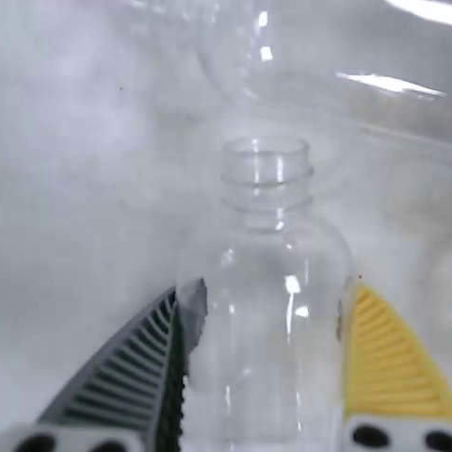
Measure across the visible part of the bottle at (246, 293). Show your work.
Physical size ≈ 5.4 cm
Edge pixels: (177, 293), (344, 293)
Apparent size = 344 - 177 = 167 px
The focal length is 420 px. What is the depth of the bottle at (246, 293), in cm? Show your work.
Distance from the camera = focal length · physical size / apparent size = 420 · 5.4 / 167 = 13.6 cm
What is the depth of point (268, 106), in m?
0.120
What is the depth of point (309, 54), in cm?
11.6
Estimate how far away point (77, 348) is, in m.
0.138
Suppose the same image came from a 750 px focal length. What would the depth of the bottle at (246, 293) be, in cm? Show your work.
Distance from the camera = focal length · physical size / apparent size = 750 · 5.4 / 167 = 24.3 cm
